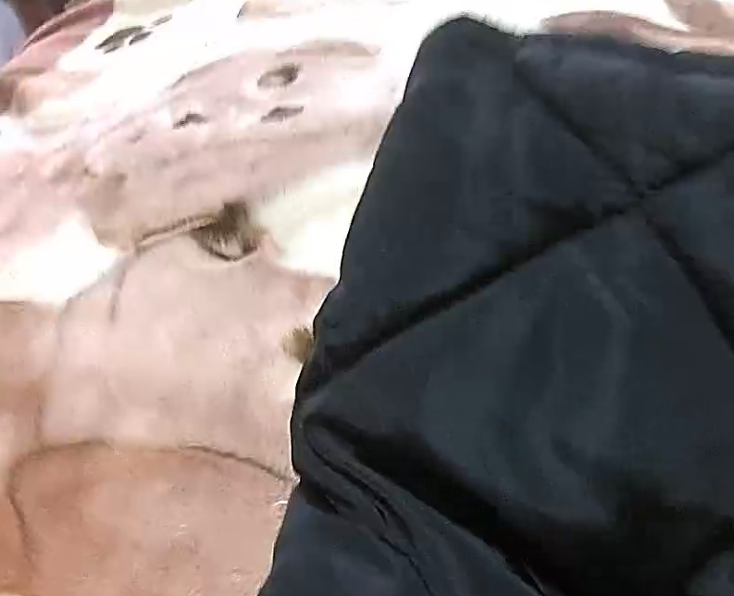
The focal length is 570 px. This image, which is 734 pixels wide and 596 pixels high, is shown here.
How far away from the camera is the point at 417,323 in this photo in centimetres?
12.6

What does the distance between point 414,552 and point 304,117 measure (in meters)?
0.294

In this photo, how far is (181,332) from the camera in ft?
0.840

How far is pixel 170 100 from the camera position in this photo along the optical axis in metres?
0.442

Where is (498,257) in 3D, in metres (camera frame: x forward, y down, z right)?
(0.120, -0.009, 0.028)

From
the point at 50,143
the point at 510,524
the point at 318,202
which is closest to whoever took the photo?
the point at 510,524

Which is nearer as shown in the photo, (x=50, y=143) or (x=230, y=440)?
(x=230, y=440)

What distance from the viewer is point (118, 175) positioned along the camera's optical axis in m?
0.358

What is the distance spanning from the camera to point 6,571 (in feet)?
0.628

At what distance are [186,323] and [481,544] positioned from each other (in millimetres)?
190

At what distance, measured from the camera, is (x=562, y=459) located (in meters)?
0.105

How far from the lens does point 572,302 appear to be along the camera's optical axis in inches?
4.41

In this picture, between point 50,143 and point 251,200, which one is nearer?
point 251,200

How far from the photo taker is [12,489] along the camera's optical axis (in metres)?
0.218

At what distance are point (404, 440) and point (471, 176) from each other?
2.38 inches

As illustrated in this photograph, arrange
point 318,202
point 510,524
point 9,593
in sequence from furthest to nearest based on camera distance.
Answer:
point 318,202 > point 9,593 > point 510,524

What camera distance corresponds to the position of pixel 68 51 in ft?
2.234

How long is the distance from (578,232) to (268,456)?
0.457 ft

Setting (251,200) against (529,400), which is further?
(251,200)

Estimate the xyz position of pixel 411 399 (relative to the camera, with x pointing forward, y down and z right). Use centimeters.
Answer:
(12.1, 2.2, 1.0)

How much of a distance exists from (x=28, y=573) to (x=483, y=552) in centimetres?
19.6

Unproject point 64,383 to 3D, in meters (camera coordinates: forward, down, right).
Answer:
(0.252, 0.033, -0.149)

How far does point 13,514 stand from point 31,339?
0.102 m
